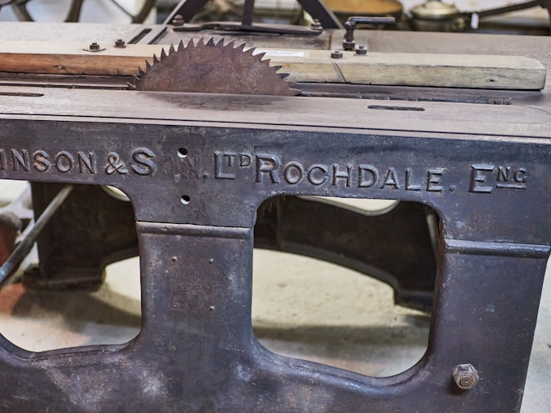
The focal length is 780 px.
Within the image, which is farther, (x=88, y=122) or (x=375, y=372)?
(x=375, y=372)

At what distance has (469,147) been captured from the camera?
138cm

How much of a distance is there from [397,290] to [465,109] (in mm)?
1019

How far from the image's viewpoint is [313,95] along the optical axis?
1.64 m

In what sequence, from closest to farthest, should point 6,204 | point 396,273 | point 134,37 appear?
point 134,37
point 396,273
point 6,204

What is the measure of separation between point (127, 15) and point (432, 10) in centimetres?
176

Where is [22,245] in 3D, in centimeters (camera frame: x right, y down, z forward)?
(-73, 11, 223)

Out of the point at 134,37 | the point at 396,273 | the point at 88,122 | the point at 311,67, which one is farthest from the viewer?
the point at 396,273

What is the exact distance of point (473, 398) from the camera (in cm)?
162

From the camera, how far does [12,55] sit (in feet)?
5.62

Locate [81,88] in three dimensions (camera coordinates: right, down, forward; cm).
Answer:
(-42, -26, 166)

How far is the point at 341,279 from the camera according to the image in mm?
2698

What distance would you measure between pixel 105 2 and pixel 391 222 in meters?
2.66

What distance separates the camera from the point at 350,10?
4.57m

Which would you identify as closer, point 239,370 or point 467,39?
point 239,370

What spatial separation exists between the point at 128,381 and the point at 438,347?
65 cm

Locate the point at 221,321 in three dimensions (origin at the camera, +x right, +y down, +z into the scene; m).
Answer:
(-0.11, 0.23, 1.58)

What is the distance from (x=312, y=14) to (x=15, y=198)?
54.8 inches

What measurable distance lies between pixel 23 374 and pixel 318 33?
122 centimetres

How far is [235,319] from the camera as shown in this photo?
1.58m

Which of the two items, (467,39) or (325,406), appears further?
(467,39)

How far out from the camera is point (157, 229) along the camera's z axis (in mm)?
1505

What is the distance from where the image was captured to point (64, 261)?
2507mm
